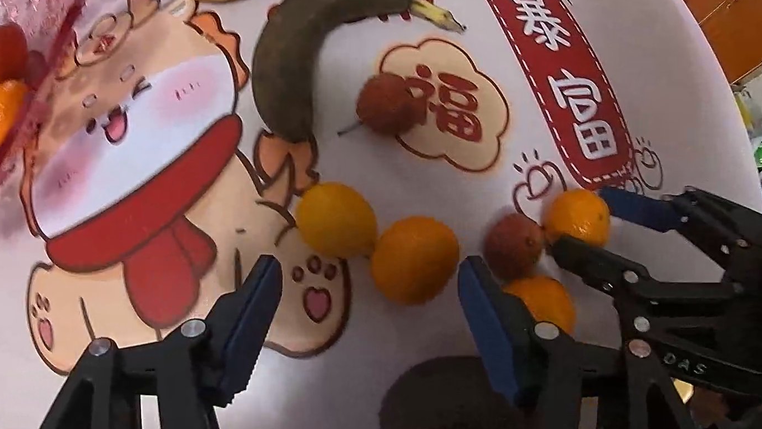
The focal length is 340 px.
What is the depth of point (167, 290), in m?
0.143
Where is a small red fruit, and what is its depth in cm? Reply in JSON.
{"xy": [385, 104], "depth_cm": 16.0}
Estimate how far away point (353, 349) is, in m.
0.149
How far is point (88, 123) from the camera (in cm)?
15.9
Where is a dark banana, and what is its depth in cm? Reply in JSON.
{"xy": [302, 48], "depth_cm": 16.6}
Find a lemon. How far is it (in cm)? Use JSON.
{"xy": [336, 219], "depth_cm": 14.1}
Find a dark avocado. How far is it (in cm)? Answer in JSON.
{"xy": [445, 415], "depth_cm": 10.6}
